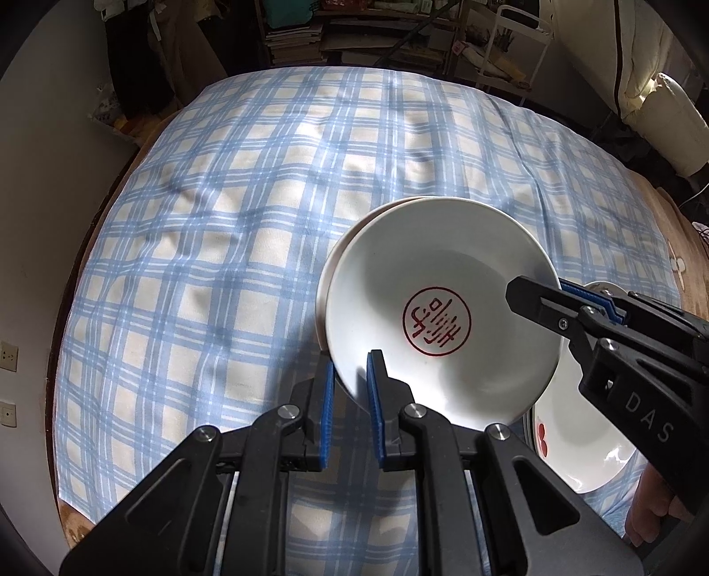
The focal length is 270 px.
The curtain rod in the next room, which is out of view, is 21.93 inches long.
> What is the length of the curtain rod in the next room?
The curtain rod in the next room is 21.93 inches long.
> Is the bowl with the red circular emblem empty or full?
Empty
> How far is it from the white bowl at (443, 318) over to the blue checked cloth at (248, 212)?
6.9 inches
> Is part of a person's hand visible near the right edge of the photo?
Yes, at the lower right
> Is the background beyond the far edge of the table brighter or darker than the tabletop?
Darker than the tabletop
